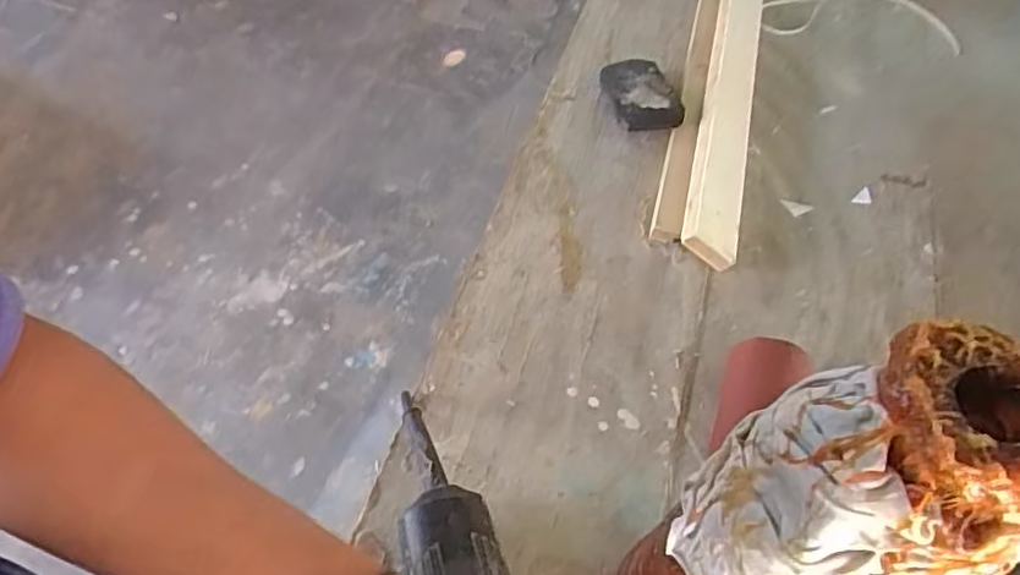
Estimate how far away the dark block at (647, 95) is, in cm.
71.1
